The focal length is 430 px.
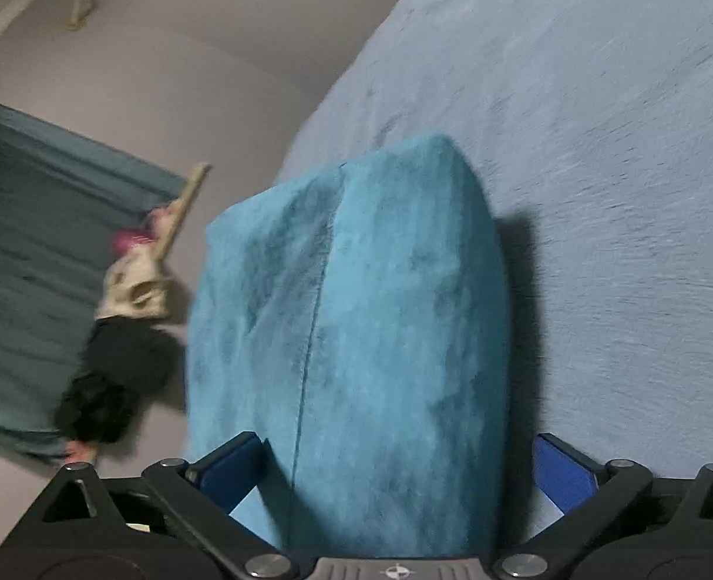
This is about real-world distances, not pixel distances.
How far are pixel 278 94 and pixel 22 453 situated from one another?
7.838ft

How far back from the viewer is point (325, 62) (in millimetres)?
2324

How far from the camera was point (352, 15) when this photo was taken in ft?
6.481

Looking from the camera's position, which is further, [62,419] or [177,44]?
[177,44]

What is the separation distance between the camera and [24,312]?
1.811 m

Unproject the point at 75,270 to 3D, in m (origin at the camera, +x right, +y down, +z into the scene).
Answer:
(-1.446, -0.127, 1.951)

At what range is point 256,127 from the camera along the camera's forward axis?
237.3 centimetres

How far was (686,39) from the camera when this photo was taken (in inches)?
6.21

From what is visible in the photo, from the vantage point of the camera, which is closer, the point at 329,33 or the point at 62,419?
the point at 62,419

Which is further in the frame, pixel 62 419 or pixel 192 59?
pixel 192 59

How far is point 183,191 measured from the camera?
215.5 centimetres

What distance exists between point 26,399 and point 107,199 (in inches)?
43.37

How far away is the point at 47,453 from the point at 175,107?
1.914m

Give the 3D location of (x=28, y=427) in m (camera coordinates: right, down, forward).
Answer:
(-1.653, 0.629, 1.679)

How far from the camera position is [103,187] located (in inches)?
80.04

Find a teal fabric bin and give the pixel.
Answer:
(12, 275)

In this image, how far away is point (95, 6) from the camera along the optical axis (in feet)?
6.499

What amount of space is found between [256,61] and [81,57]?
109.4 centimetres
